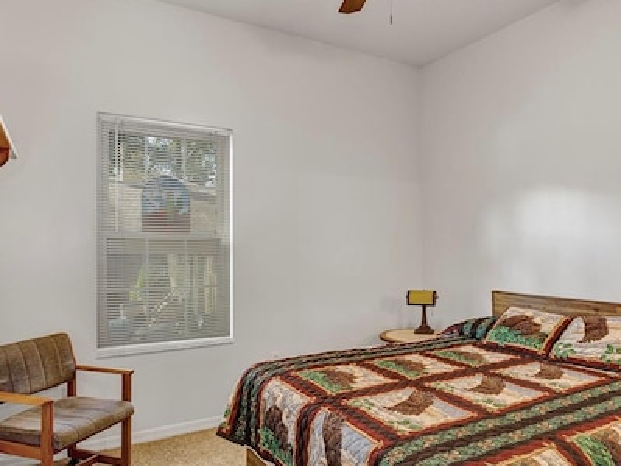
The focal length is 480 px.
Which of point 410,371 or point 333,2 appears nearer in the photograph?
point 410,371

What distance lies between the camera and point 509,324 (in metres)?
3.17

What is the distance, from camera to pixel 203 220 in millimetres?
3636

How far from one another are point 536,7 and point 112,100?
3.16 meters

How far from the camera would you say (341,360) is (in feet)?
8.97

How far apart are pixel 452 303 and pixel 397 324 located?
56cm

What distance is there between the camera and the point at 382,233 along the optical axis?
4501 mm

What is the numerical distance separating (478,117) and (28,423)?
3.92m

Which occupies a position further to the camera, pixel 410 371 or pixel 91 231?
pixel 91 231

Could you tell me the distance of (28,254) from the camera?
302 centimetres

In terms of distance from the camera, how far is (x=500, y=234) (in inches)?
155

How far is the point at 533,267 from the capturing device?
12.1 ft

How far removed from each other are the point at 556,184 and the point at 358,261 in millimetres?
1714

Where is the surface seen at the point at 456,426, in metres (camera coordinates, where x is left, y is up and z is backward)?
(-0.56, -0.74, -1.80)

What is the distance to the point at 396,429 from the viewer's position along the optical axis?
1769 mm

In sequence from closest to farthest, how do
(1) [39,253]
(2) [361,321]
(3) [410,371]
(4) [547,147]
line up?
(3) [410,371], (1) [39,253], (4) [547,147], (2) [361,321]

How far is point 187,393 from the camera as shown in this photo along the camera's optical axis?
3.49 meters

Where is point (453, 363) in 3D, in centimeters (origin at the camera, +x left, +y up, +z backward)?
(-82, -75, -271)

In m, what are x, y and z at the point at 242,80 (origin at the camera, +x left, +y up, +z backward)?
(0.54, 1.21, -3.81)

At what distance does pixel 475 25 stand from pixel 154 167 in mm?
2766

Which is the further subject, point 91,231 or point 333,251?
point 333,251

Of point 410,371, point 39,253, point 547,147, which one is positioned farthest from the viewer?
point 547,147

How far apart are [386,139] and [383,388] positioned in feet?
9.46
